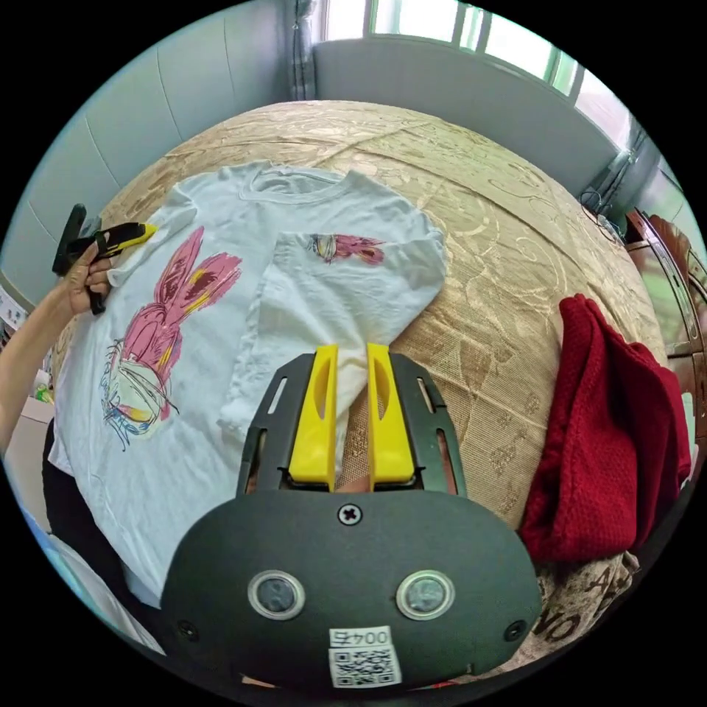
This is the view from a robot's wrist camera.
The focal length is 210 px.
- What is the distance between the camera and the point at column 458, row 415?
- 17.6cm
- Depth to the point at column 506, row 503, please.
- 15.1cm
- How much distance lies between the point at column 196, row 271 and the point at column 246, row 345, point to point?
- 14.2cm
